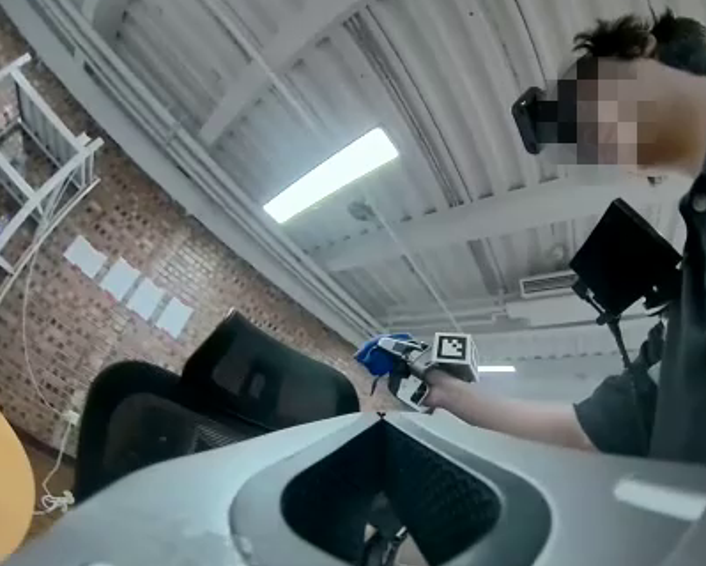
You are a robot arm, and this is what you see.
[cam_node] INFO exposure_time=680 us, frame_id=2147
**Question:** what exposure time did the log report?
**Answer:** 680 us

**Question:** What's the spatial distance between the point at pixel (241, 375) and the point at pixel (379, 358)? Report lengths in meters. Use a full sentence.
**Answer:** The actual distance between the point at pixel (241, 375) and the point at pixel (379, 358) is close to 0.27 metres.

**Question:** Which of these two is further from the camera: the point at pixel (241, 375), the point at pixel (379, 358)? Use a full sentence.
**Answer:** For the point at pixel (241, 375) versus the point at pixel (379, 358), the deeper object is the point at pixel (379, 358).

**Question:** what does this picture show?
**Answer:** A person in a brick-walled room wearing a head-mounted device and reaching out with a marker cube at the hand, seen from a low, tilted camera.

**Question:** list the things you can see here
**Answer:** A person with a blurred face, a dark screen on a mount, a cube with a black and white marker, a blue item, black mesh-backed seating, a brick wall with white sheets, a white metal frame and ceiling lights.

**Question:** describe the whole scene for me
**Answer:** It's a tilted wide-angle view of an indoor space with a white ribbed ceiling, a lit rectangular light and a brick wall with four white sheets on it. A person in dark clothing on the right reaches out an arm with a marker cube near the hand, next to something blue. A smooth grey surface with a dark opening fills the bottom of the frame, with black seating behind it.

